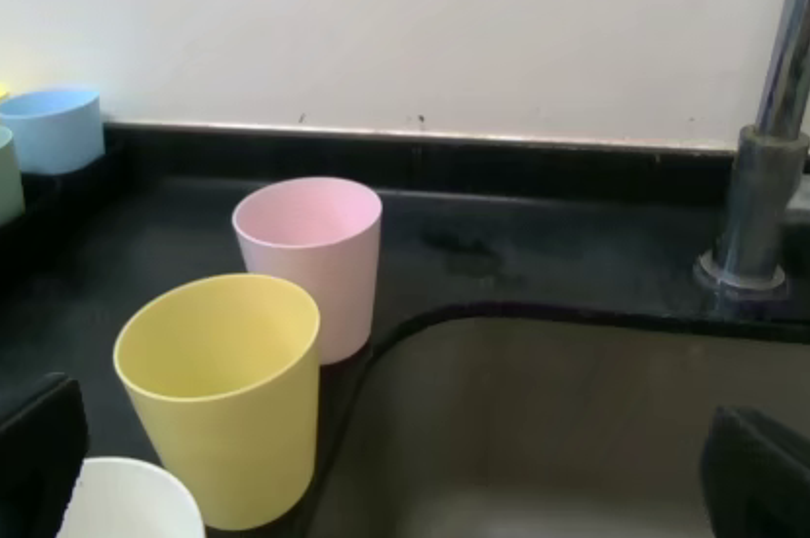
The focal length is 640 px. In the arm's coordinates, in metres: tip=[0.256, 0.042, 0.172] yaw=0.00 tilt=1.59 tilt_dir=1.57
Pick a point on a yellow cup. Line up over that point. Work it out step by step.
Yellow cup: at (215, 355)
Going straight down, the gripper lands: below the picture
Offset right in the picture ~ -0.088 m
Offset up in the picture ~ 0.147 m
Picture right, in the arm's axes = (cos(yaw), sin(yaw)) = (cos(0.00), sin(0.00)) = (1.000, 0.000)
Picture up, in the arm's axes = (-sin(yaw), cos(yaw)) = (0.000, 1.000)
Move = offset right * picture right + offset up * picture up = -0.088 * (1.000, 0.000) + 0.147 * (0.000, 1.000) = (-0.088, 0.147) m
Target = tip + move = (0.256, 0.042) + (-0.088, 0.147) = (0.168, 0.189) m
Distance to move = sqrt((-0.088)**2 + 0.147**2) = 0.171 m
Lined up before moving (within 0.02 m)? 0.171 >= 0.02, so no
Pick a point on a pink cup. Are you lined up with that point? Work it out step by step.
Pink cup: at (307, 221)
Going straight down, the gripper lands: below the picture
Offset right in the picture ~ -0.060 m
Offset up in the picture ~ 0.249 m
Picture right, in the arm's axes = (cos(yaw), sin(yaw)) = (cos(0.00), sin(0.00)) = (1.000, 0.000)
Picture up, in the arm's axes = (-sin(yaw), cos(yaw)) = (0.000, 1.000)
Move = offset right * picture right + offset up * picture up = -0.060 * (1.000, 0.000) + 0.249 * (0.000, 1.000) = (-0.060, 0.249) m
Target = tip + move = (0.256, 0.042) + (-0.060, 0.249) = (0.196, 0.291) m
Distance to move = sqrt((-0.060)**2 + 0.249**2) = 0.256 m
Lined up (within 0.02 m)? 0.256 >= 0.02, so no
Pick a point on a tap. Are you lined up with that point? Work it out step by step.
Tap: at (775, 199)
Going straight down, the gripper lands: below the picture
Offset right in the picture ~ 0.211 m
Offset up in the picture ~ 0.260 m
Picture right, in the arm's axes = (cos(yaw), sin(yaw)) = (cos(0.00), sin(0.00)) = (1.000, 0.000)
Picture up, in the arm's axes = (-sin(yaw), cos(yaw)) = (0.000, 1.000)
Move = offset right * picture right + offset up * picture up = 0.211 * (1.000, 0.000) + 0.260 * (0.000, 1.000) = (0.211, 0.260) m
Target = tip + move = (0.256, 0.042) + (0.211, 0.260) = (0.467, 0.302) m
Distance to move = sqrt(0.211**2 + 0.260**2) = 0.335 m
Lined up (within 0.02 m)? 0.335 >= 0.02, so no
